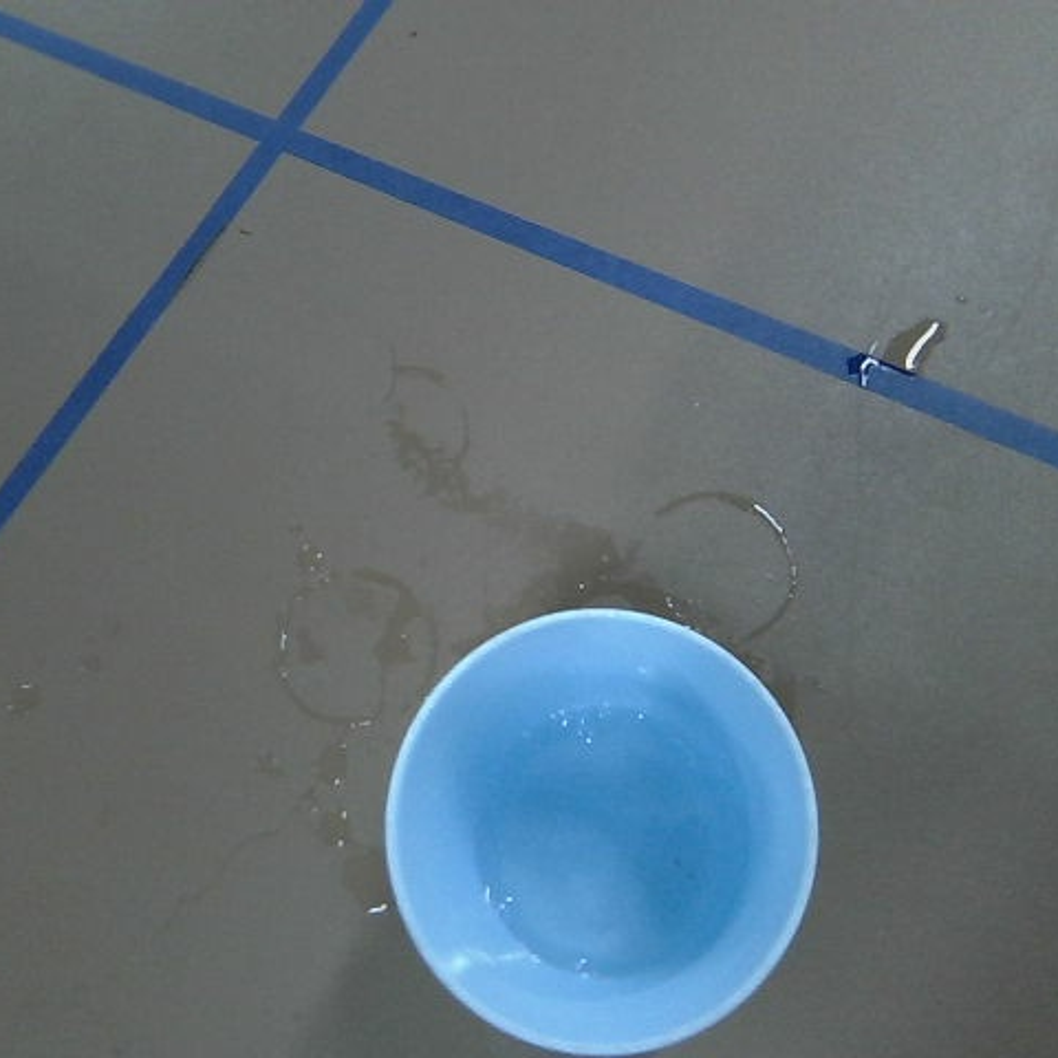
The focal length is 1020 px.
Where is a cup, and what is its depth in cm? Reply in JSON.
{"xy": [605, 805], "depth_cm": 25.5}
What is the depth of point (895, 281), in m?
0.299
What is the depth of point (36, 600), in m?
0.309
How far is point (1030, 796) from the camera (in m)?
0.249
